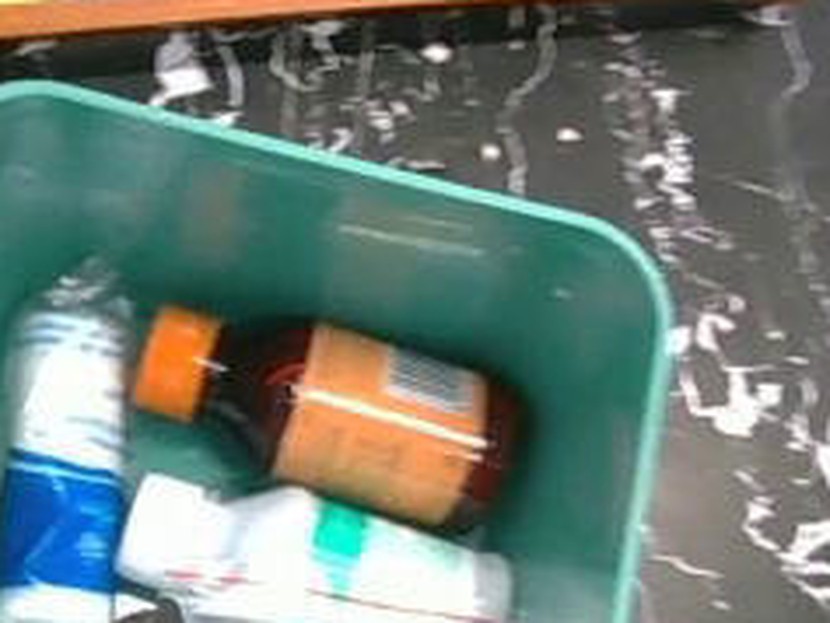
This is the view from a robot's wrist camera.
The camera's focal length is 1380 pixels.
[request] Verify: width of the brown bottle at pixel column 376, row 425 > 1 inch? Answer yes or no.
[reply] yes
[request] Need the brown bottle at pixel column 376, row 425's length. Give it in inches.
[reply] 3.9 inches
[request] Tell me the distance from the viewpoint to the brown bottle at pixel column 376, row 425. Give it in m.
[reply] 0.356 metres
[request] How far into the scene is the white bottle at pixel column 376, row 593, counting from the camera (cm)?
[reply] 34.8 centimetres
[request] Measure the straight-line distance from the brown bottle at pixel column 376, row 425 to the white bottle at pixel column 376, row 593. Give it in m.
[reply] 0.043 metres
